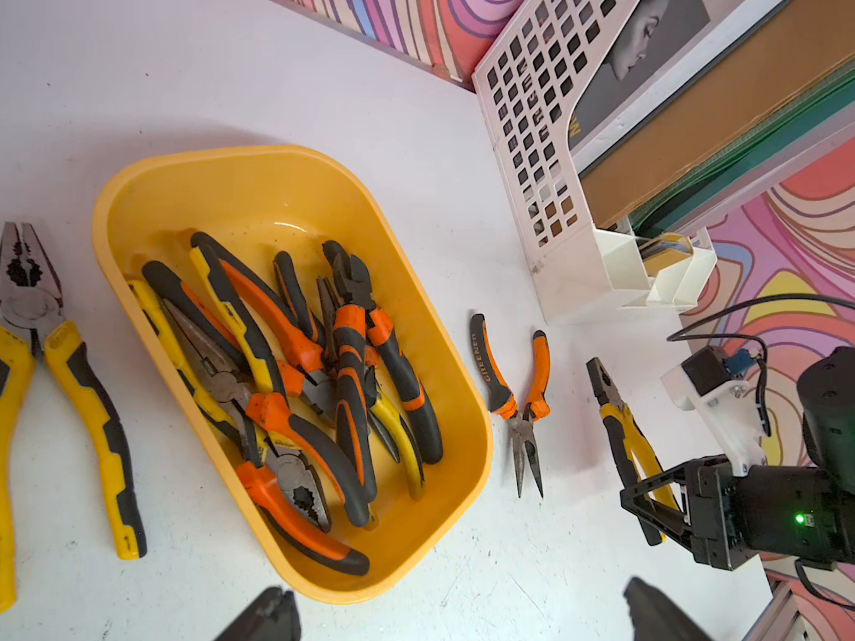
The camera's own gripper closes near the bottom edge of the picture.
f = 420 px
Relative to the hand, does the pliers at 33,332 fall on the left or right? Left for the pliers at 33,332.
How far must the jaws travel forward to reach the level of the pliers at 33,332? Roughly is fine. It's 13 cm.
